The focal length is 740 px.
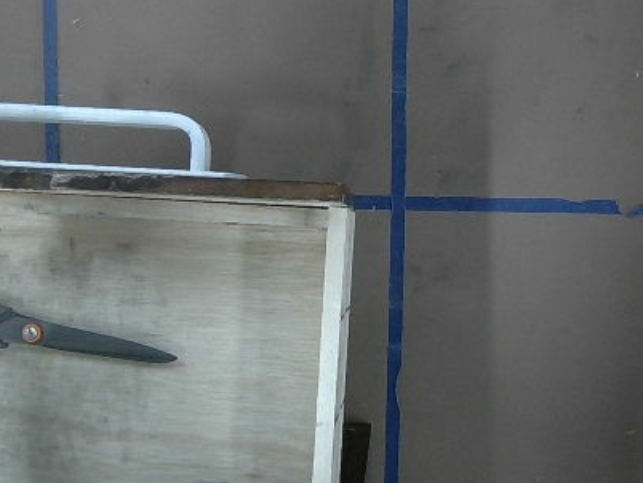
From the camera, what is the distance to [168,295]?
427 mm

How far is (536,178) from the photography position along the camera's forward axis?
499 mm

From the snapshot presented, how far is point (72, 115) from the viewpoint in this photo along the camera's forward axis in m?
0.45

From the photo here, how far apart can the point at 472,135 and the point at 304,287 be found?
0.567 ft

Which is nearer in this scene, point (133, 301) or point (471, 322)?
point (133, 301)

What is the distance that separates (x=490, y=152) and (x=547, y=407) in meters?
0.19

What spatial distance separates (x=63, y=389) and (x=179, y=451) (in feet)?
0.25

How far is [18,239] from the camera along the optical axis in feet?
1.43

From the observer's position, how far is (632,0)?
476 millimetres

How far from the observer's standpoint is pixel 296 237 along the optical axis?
415mm

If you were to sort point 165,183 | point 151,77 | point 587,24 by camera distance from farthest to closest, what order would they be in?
1. point 151,77
2. point 587,24
3. point 165,183

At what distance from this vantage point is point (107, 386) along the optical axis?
436 millimetres

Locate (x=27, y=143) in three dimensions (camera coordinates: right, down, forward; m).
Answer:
(-0.205, -0.070, 0.543)

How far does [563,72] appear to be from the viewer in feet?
1.60

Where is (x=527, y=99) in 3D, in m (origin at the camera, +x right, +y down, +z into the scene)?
(0.141, -0.097, 0.493)

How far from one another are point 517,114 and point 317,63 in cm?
14.2

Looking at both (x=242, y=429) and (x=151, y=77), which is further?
(x=151, y=77)

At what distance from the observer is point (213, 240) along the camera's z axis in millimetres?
420

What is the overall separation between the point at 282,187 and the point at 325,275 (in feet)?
0.17

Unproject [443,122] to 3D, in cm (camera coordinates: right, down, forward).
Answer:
(8.4, -8.2, 50.3)

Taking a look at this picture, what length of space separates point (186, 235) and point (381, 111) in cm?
16.8

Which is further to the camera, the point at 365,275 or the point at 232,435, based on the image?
the point at 365,275

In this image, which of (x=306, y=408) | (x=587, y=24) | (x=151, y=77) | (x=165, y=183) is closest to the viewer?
(x=165, y=183)
